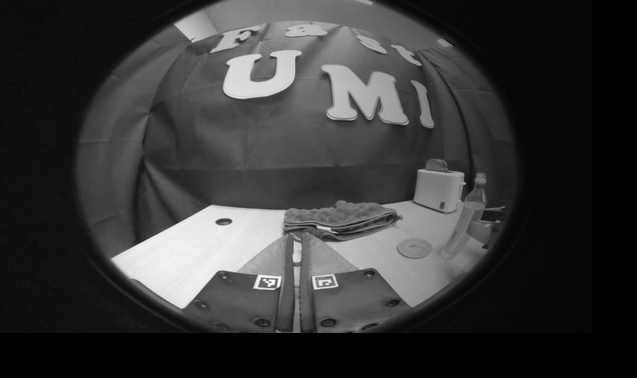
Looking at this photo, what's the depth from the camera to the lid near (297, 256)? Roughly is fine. 83 mm
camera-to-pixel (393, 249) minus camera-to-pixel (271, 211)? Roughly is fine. -317 mm
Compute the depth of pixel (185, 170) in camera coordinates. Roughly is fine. 530 mm
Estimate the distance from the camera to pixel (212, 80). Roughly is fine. 481 mm
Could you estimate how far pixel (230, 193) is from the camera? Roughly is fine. 560 mm
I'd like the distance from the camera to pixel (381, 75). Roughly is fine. 479 mm
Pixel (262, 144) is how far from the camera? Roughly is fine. 529 mm
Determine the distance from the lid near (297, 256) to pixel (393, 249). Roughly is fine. 311 mm
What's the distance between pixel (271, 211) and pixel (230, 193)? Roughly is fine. 190 mm
